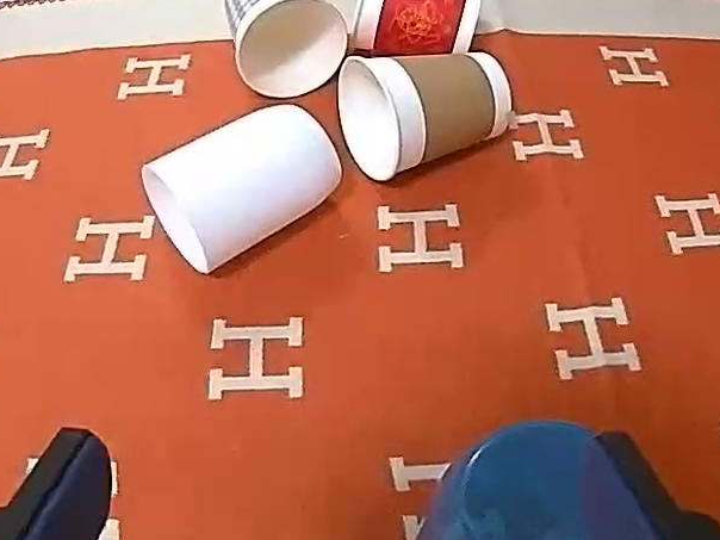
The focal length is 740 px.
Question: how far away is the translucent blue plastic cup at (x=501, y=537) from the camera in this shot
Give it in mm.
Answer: It's 213 millimetres away.

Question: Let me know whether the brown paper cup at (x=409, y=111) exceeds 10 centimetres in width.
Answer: Nope.

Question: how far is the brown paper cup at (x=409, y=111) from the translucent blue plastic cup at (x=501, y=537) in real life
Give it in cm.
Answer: Approximately 24.1 centimetres.

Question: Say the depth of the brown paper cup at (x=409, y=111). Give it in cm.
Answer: Estimated at 39.1 centimetres.

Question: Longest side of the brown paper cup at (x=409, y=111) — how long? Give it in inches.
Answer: I make the brown paper cup at (x=409, y=111) about 4.1 inches.

